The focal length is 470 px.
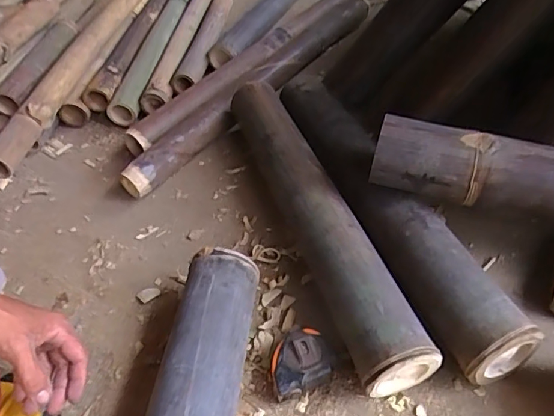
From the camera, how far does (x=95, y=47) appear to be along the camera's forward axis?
91.3 cm

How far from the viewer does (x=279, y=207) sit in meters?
0.613

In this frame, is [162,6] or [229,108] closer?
[229,108]

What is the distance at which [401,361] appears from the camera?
411 millimetres

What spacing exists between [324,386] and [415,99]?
15.67 inches

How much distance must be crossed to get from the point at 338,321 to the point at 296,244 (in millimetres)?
142

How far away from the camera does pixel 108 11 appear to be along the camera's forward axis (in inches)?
39.26

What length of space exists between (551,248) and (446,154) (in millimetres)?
174

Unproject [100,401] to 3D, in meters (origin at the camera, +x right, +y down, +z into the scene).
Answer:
(-0.188, 0.206, 0.497)

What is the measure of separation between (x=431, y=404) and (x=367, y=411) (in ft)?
0.205

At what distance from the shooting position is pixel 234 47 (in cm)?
90.9

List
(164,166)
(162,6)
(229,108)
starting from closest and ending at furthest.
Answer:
(164,166)
(229,108)
(162,6)

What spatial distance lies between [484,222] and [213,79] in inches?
20.42

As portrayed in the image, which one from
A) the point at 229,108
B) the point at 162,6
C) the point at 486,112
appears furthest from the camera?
the point at 162,6

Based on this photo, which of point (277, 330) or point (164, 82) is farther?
point (164, 82)

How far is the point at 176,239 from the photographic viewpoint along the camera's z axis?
2.123 ft

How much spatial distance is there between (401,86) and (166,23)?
2.123ft

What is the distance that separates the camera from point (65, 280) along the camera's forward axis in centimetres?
61.4

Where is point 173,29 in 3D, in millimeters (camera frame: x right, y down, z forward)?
(-227, -393, 1029)

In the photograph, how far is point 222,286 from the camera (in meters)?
0.486

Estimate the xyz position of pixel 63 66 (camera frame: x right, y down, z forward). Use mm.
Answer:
(-378, -251, 827)

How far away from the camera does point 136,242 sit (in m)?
0.649

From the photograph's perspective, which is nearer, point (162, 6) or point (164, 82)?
point (164, 82)
